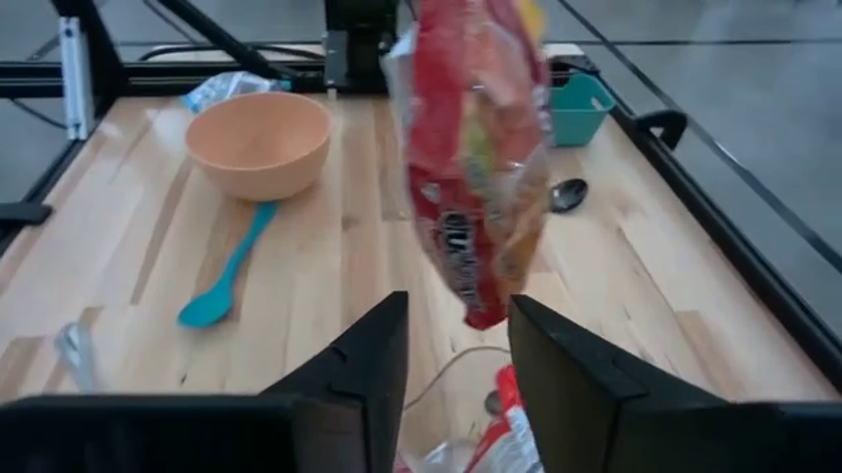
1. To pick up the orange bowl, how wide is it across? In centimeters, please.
About 14.4 cm across.
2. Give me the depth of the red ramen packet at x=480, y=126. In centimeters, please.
9.6 cm, roughly.
